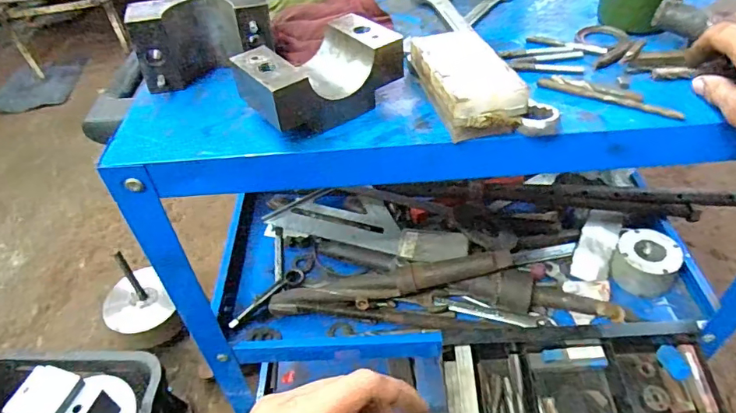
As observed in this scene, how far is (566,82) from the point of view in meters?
0.427

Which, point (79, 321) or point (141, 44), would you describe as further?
point (79, 321)

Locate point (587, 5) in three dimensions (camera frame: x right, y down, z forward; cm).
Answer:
(23.7, -21.8, 53.2)

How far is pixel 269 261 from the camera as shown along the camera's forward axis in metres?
0.756

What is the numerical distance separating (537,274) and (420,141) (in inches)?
14.94

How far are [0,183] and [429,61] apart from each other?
1.621 meters

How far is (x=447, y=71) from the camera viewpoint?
1.269 feet

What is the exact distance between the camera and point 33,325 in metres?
1.137

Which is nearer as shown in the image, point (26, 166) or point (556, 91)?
point (556, 91)

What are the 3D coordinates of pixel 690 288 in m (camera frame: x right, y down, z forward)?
(0.418, 0.106, 0.658)

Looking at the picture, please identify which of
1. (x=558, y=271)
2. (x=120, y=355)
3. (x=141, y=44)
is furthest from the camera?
(x=120, y=355)

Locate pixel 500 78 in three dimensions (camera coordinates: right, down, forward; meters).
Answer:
(0.100, -0.098, 0.373)

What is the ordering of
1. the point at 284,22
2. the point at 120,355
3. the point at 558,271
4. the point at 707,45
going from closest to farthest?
1. the point at 707,45
2. the point at 284,22
3. the point at 558,271
4. the point at 120,355

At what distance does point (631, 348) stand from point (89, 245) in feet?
4.120

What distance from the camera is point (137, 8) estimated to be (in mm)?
433

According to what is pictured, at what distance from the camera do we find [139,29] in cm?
42.6

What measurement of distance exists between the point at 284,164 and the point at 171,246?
143mm

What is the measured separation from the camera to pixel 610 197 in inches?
29.37

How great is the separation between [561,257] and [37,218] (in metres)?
1.383

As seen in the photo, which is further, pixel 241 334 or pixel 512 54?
pixel 241 334

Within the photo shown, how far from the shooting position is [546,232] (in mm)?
731

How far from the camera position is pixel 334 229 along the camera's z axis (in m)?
0.771

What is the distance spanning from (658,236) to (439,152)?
0.431 m
